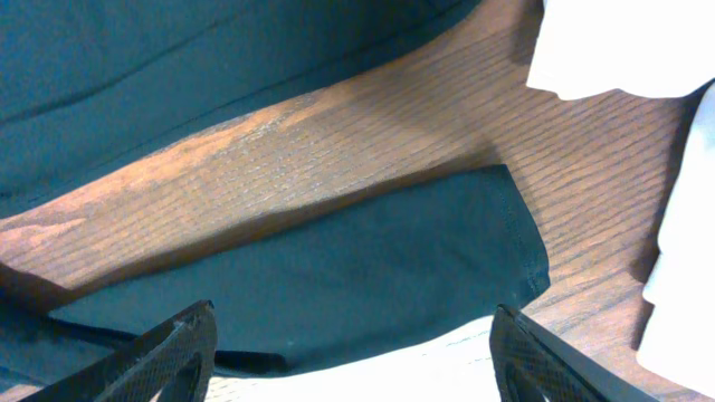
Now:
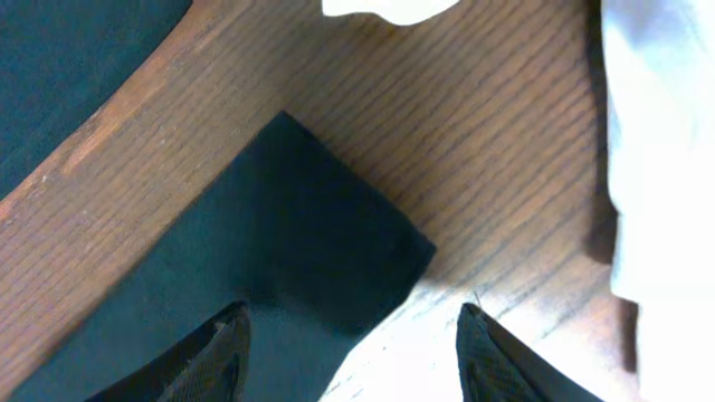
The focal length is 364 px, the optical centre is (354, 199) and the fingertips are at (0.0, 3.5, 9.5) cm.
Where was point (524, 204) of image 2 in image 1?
[601, 232]
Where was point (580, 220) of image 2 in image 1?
[632, 251]
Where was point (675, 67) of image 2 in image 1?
out of view
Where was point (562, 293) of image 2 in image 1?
[607, 292]
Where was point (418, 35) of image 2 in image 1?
[566, 106]
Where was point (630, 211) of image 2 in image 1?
[669, 253]
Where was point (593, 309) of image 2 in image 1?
[622, 307]
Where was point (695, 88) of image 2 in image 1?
out of view
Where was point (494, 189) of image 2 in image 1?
[585, 218]
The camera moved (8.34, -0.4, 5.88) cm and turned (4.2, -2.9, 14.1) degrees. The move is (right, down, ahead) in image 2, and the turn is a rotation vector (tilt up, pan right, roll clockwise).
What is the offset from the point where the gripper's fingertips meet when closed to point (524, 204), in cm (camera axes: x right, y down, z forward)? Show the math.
Same point in image 1: (601, 232)
Lens distortion: small
Corrected for the turn = (601, 232) rotated by (-4.2, 2.9, -14.1) degrees = (634, 194)
Disparity in x = 634 - 524 = 110 px
Pixels from centre = 634 - 354 = 280 px
Depth = (focal length * move right - pixels from centre * move ahead) / disparity = (364 * 8.34 - 280 * 5.88) / 110 = (3035.76 - 1646.4) / 110 = 1389.36 / 110 = 12.6 cm
Right of the camera = (x - centre x) * depth / focal length = (524 - 354) * 12.6 / 364 = 5.9 cm
Down from the camera = (y - centre y) * depth / focal length = (204 - 199) * 12.6 / 364 = 0.2 cm
From the fingertips = (right, down, depth) - fingertips = (5.9, 0.2, 12.6) - (0.0, 3.5, 9.5) = (5.9, -3.3, 3.1) cm
If I closed now, would that point be between the fingertips? no
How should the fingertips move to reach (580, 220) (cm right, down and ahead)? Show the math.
Same point in image 1: (632, 251)
Lens distortion: small
Corrected for the turn = (632, 251) rotated by (-4.2, 2.9, -14.1) degrees = (672, 206)
Disparity in x = 672 - 580 = 92 px
Pixels from centre = 672 - 354 = 318 px
Depth = (focal length * move right - pixels from centre * move ahead) / disparity = (364 * 8.34 - 318 * 5.88) / 92 = (3035.76 - 1869.84) / 92 = 1165.92 / 92 = 12.7 cm
Right of the camera = (x - centre x) * depth / focal length = (580 - 354) * 12.7 / 364 = 7.9 cm
Down from the camera = (y - centre y) * depth / focal length = (220 - 199) * 12.7 / 364 = 0.7 cm
From the fingertips = (right, down, depth) - fingertips = (7.9, 0.7, 12.7) - (0.0, 3.5, 9.5) = (7.9, -2.8, 3.2) cm
If I closed now, would that point be between the fingertips? no
